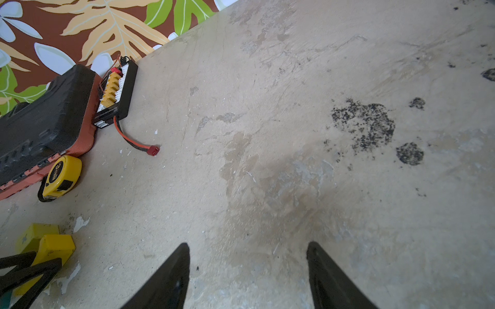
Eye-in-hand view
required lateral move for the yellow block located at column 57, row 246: Left.
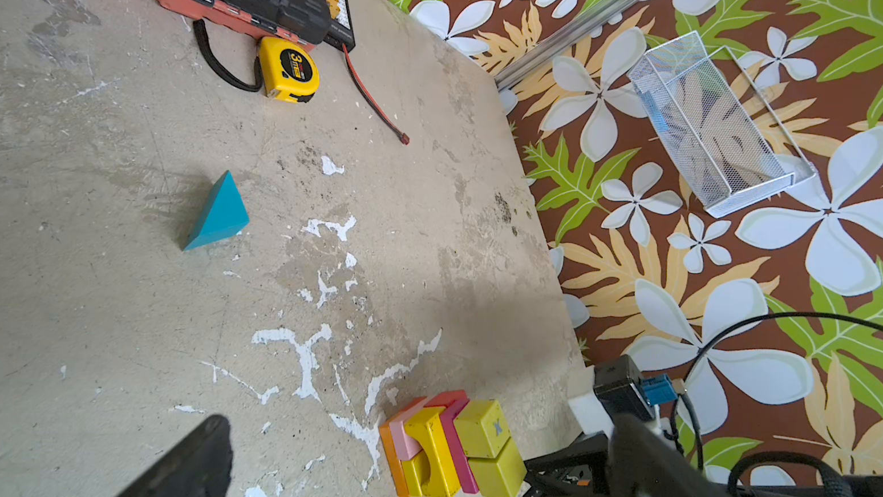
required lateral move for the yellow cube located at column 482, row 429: Right.
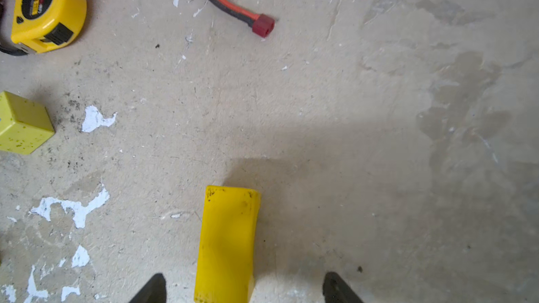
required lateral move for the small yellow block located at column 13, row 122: Left.
